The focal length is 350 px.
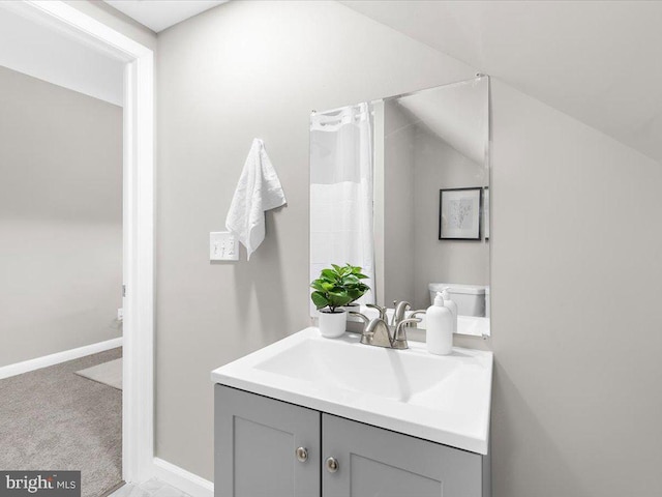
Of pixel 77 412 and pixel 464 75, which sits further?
pixel 77 412

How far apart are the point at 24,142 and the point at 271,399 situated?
3.66m

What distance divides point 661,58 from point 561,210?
19.3 inches

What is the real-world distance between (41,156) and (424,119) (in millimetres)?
3644

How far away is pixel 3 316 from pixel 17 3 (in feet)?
9.13

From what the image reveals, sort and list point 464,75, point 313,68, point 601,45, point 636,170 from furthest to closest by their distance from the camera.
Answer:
point 313,68 → point 464,75 → point 636,170 → point 601,45

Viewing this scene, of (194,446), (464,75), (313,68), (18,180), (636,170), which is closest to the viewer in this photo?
(636,170)

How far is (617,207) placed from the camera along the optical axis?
94cm

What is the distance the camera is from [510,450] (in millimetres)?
1054

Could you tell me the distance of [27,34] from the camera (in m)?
2.41

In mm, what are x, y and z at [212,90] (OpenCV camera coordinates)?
(-564, -751, 1652)

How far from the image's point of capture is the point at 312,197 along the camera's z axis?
1406 mm

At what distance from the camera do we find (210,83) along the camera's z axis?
1.66m

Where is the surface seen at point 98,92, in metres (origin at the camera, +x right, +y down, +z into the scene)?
(-2.36, -1.58, 3.52)

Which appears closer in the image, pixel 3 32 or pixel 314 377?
pixel 314 377

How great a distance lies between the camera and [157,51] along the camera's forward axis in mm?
1818

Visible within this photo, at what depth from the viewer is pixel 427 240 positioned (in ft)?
3.94

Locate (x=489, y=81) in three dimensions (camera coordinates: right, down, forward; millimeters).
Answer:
(495, -521, 1082)

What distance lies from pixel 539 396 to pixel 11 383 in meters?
3.80

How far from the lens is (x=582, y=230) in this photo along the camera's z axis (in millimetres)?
982

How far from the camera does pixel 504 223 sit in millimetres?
1075

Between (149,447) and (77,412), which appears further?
(77,412)

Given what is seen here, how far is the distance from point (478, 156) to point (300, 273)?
79 cm
